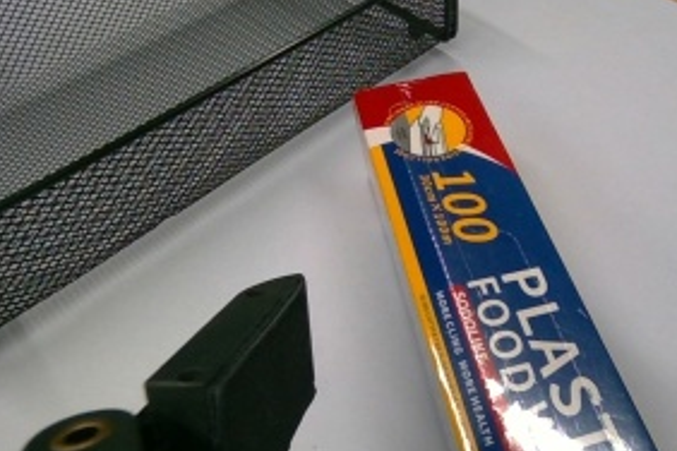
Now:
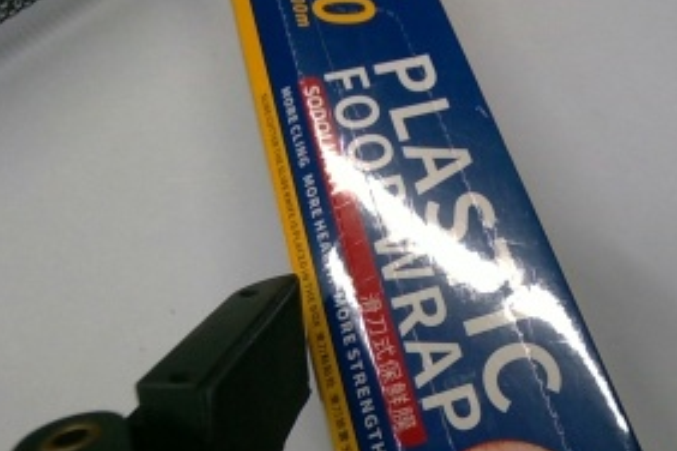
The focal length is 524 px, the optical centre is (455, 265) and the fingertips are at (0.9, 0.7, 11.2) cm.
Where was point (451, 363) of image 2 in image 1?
out of view
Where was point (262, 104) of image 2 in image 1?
[421, 302]
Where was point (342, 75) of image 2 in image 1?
[479, 283]
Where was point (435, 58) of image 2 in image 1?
[545, 270]
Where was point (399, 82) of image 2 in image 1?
[521, 289]
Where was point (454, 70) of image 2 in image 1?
[560, 280]
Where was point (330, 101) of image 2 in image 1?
[473, 304]
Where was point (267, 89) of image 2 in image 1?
[424, 292]
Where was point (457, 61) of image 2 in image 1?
[560, 273]
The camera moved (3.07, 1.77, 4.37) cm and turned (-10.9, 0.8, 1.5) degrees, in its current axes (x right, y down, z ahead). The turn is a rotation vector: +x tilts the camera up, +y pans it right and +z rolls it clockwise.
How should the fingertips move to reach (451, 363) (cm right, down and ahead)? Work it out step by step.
In image 1: out of view, so can't triangulate
Estimated depth ≈ 9.8 cm
Right of the camera = (x - centre x) · depth / focal length = (451 - 455) · 9.8 / 524 = -0.1 cm
Down from the camera = (y - centre y) · depth / focal length = (363 - 265) · 9.8 / 524 = 1.8 cm
Offset = (right, down, depth) - fingertips = (-0.1, 1.8, 9.8) - (0.9, 0.7, 11.2) = (-1.0, 1.1, -1.4) cm
Is that point where the fingertips would close? yes
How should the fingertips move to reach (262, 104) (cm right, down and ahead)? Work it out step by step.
In image 1: (421, 302)
Lens distortion: small
Corrected for the turn = (421, 302) rotated by (10.9, -0.8, -1.5) degrees = (413, 203)
Disparity in x = 413 - 262 = 151 px
Pixels from centre = 413 - 455 = -42 px
Depth = (focal length · move right - pixels from centre · move ahead) / disparity = (524 · 3.07 - (-42) · 4.37) / 151 = (1608.68 - (-183.54)) / 151 = 1792.22 / 151 = 11.9 cm
Right of the camera = (x - centre x) · depth / focal length = (262 - 455) · 11.9 / 524 = -4.4 cm
Down from the camera = (y - centre y) · depth / focal length = (104 - 265) · 11.9 / 524 = -3.7 cm
Offset = (right, down, depth) - fingertips = (-4.4, -3.7, 11.9) - (0.9, 0.7, 11.2) = (-5.3, -4.4, 0.7) cm
Is that point where the fingertips would close? no
